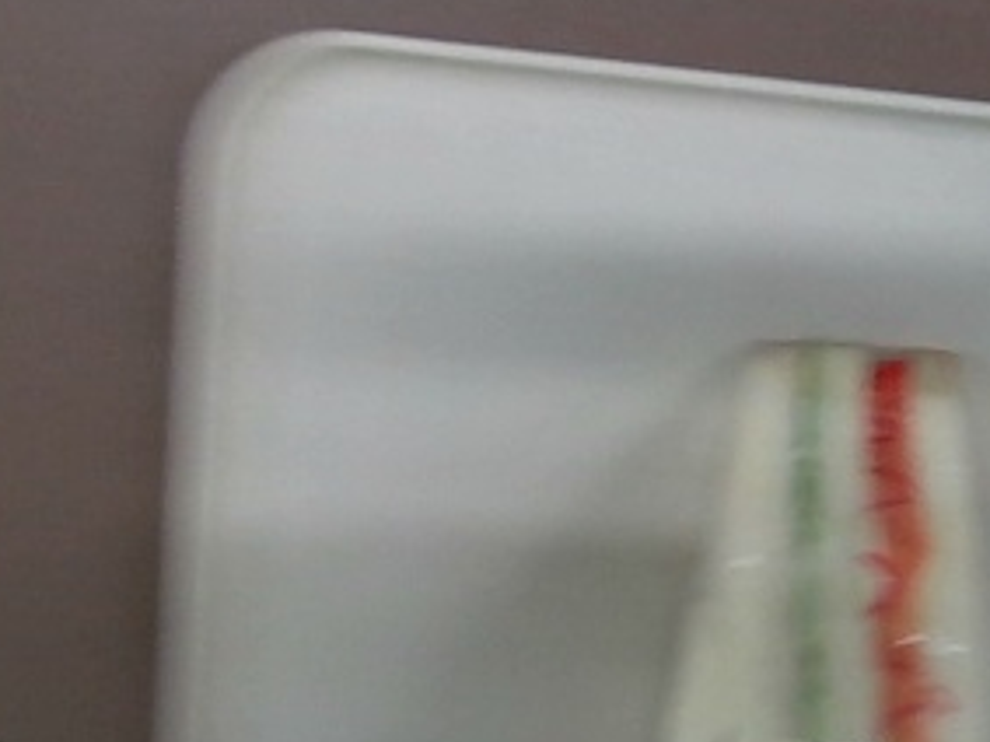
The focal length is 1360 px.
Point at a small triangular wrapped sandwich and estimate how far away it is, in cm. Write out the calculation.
Location: (830, 628)
Edges: (670, 686), (981, 680)
Apparent size = √((981 - 670)² + (686 - 680)²) = 311 px
True size ≈ 7.6 cm
Distance = focal length · true size / apparent size = 1360 · 7.6 / 311 = 33.2 cm
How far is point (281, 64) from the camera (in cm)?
31.6
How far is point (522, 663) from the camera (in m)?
0.35
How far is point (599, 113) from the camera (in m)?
0.32
